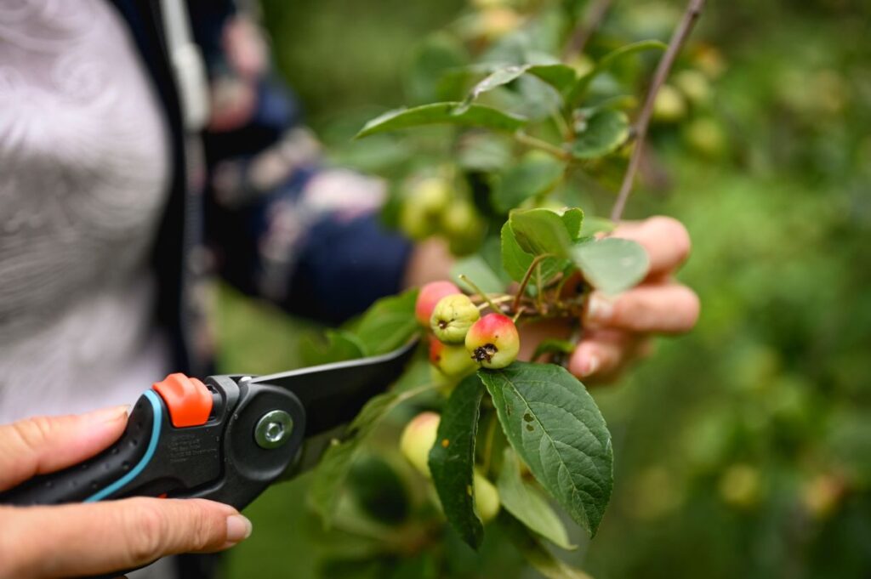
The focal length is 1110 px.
Q1. From the camera, how far is point (583, 303), in cm?
A1. Close to 40.9 cm.

Q2. What's the distance from my viewpoint to point (273, 412), in cm?
A2. I'd say 38.1 cm.

Q3. Q: distance between the teal accent on handle at (144, 459) and the black pruning blade at (340, 386), in cm?
A3. About 8.3 cm apart.

